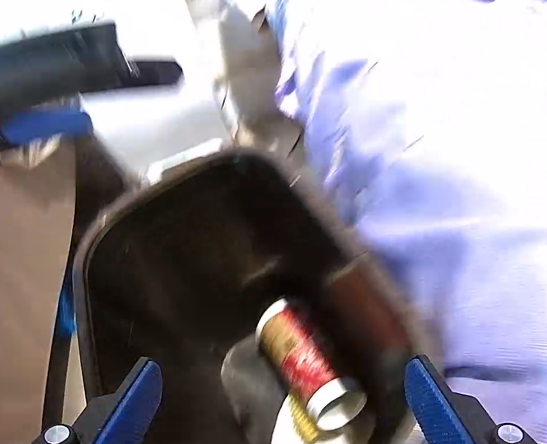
<question>What's the z-distance of point x=61, y=403 from the camera?</question>
<answer>The depth is 820 mm.</answer>
<question>What's the z-distance of point x=250, y=126 from the camera?</question>
<answer>The depth is 1522 mm.</answer>
<question>What's the z-distance of point x=409, y=75 from the camera?</question>
<answer>The depth is 258 mm.</answer>
<question>What's the z-distance of point x=258, y=118 from the camera?</question>
<answer>The depth is 1522 mm.</answer>
<question>What's the z-distance of point x=306, y=431 from the camera?</question>
<answer>The depth is 361 mm.</answer>
<question>What's the z-distance of point x=249, y=324 from the camera?</question>
<answer>The depth is 501 mm.</answer>
